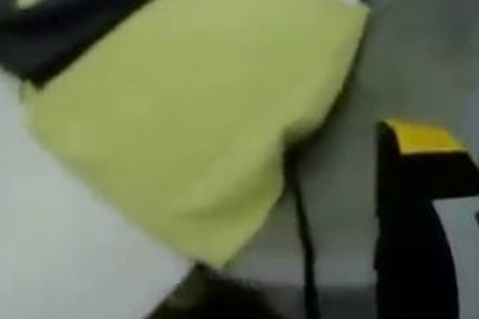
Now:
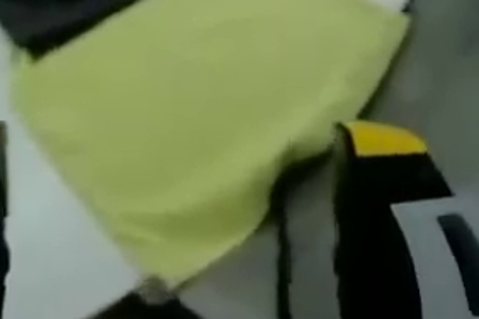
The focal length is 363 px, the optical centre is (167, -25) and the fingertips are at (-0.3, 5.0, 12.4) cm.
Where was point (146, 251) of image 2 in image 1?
[185, 244]
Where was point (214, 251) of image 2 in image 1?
[247, 230]
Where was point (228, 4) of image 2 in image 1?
[205, 15]
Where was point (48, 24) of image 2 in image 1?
[42, 55]
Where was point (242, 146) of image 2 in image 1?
[246, 137]
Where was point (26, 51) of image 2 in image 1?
[28, 82]
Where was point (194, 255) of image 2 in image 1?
[230, 236]
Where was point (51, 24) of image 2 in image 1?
[45, 55]
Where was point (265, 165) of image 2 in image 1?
[272, 149]
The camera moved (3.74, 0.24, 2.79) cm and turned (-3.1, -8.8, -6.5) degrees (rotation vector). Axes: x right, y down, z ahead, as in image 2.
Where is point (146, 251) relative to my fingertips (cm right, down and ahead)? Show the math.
Same point in image 1: (185, 244)
Lens distortion: large, but it has little effect on this depth
With the camera's turn undone = (185, 244) rotated by (3.1, 8.8, 6.5) degrees = (211, 221)
Parallax in x = 211 - 146 = 65 px
Pixels from centre = 211 - 167 = 44 px
Depth = (focal length × move right - pixels from centre × move ahead) / parallax = (363 × 3.74 - 44 × 2.79) / 65 = (1357.62 - 122.76) / 65 = 1234.86 / 65 = 19.0 cm
Right of the camera ≈ -1.4 cm
Down from the camera ≈ 18.5 cm
From the fingertips = (right, down, depth) - fingertips = (-1.4, 18.5, 19.0) - (-0.3, 5.0, 12.4) = (-1.1, 13.5, 6.6) cm
Between the fingers? no
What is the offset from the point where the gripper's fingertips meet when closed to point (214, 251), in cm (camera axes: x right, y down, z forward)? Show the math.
Same point in image 1: (247, 230)
Lens distortion: large, but it has little effect on this depth
With the camera's turn undone = (247, 230) rotated by (3.1, 8.8, 6.5) degrees = (275, 222)
Parallax in x = 275 - 214 = 61 px
Pixels from centre = 275 - 167 = 108 px
Depth = (focal length × move right - pixels from centre × move ahead) / parallax = (363 × 3.74 - 108 × 2.79) / 61 = (1357.62 - 301.32) / 61 = 1056.3 / 61 = 17.3 cm
Right of the camera ≈ 2.9 cm
Down from the camera ≈ 17.0 cm
From the fingertips = (right, down, depth) - fingertips = (2.9, 17.0, 17.3) - (-0.3, 5.0, 12.4) = (3.2, 12.0, 4.9) cm
Between the fingers? no
